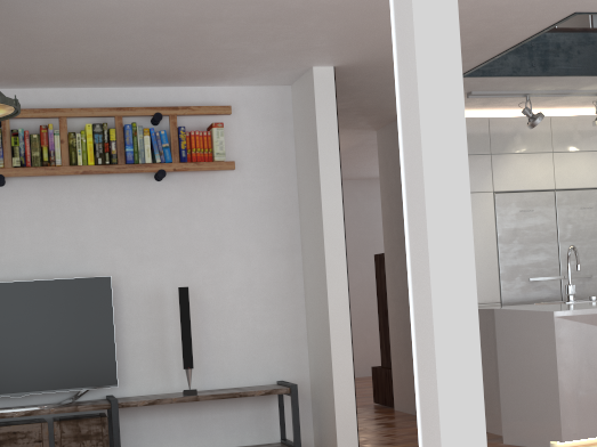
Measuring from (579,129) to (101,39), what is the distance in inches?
184

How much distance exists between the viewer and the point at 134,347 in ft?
21.5

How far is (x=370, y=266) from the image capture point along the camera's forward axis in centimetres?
1291

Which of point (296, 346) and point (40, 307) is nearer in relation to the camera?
point (40, 307)

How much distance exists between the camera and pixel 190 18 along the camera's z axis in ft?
17.1

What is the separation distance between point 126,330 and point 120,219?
2.37ft

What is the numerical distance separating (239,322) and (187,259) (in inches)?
21.3

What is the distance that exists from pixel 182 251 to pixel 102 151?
2.75 feet

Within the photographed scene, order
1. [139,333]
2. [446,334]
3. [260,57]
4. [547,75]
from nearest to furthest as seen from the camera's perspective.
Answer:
[446,334] → [260,57] → [139,333] → [547,75]

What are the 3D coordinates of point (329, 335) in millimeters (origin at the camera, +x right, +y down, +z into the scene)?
(194, 710, 6356)

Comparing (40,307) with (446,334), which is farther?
(40,307)

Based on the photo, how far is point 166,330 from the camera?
21.7 feet

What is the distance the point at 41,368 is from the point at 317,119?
2324 millimetres

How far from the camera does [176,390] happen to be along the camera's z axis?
6588 mm

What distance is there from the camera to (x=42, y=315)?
20.4 ft

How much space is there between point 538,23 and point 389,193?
3285 millimetres

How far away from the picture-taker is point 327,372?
21.1ft

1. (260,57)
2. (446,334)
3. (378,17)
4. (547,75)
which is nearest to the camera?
(446,334)

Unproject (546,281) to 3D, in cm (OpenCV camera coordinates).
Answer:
(206, 48, 845)

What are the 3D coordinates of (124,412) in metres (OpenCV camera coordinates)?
(-1.13, 1.23, 6.48)

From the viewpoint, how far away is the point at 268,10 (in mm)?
5155

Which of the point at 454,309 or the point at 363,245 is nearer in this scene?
the point at 454,309

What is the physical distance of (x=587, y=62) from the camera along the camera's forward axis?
24.0 feet
